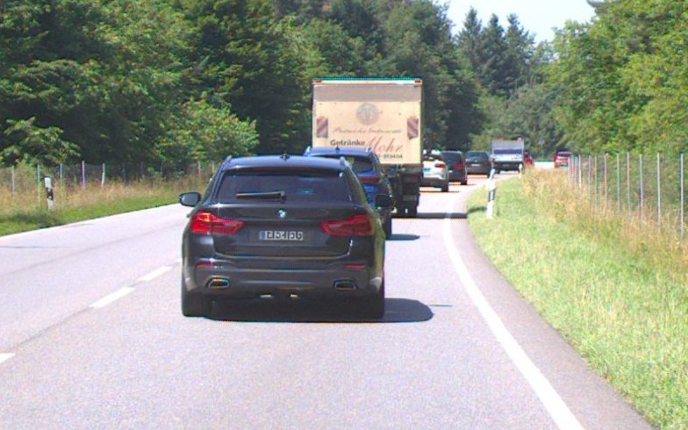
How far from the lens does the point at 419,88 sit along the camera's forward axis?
69.0 metres

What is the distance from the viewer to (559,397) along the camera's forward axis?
61.5 ft

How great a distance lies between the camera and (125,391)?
18788 millimetres

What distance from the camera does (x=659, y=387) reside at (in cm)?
1850

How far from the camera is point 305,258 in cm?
2589

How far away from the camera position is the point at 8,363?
21001 millimetres

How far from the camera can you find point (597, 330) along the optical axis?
80.1ft

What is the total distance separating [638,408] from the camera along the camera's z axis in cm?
1794

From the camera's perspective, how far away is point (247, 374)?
20353 millimetres
